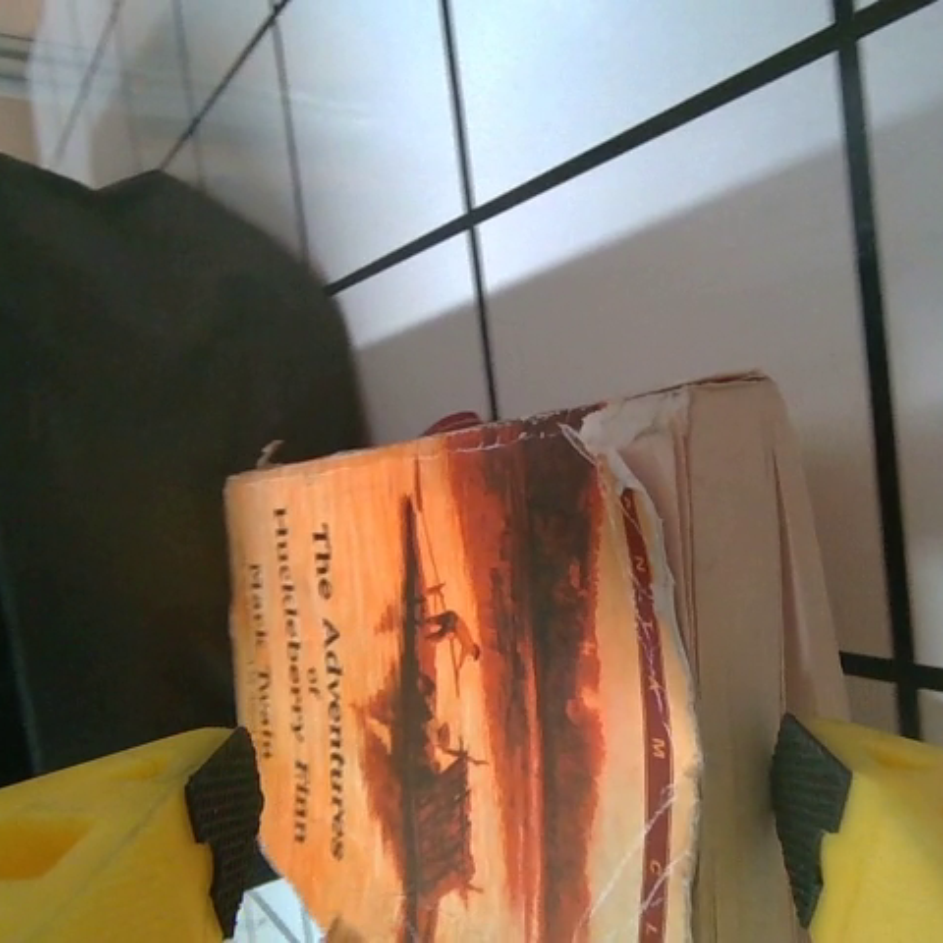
Along the image's horizontal axis, which side of the backpack at (126, 450) do the jaws fall on?
a) left b) right
b) right

Relative to the orange book at (498, 688), is the backpack at (126, 450) closer to or farther from the camera?
a) farther b) closer
a) farther

I need the image direction: is the orange book at (498, 688) up or down from the backpack at (126, 450) in this shot?
a) down b) up
a) down

Imagine someone sliding the backpack at (126, 450) over to the orange book at (498, 688). Right or left, in the image?
a) left b) right
b) right

